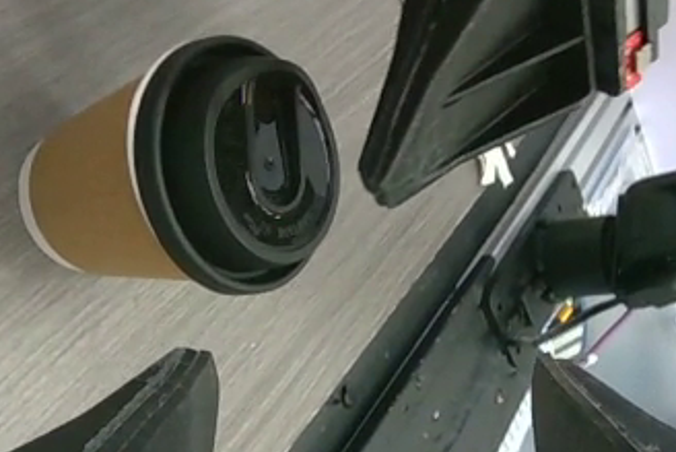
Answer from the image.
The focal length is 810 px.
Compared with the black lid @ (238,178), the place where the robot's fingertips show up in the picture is lower.
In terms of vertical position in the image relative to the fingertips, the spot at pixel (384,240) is further up.
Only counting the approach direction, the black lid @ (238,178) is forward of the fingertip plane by 108 mm.
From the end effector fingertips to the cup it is 122 mm.
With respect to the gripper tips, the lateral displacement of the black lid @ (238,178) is 45 mm to the left.
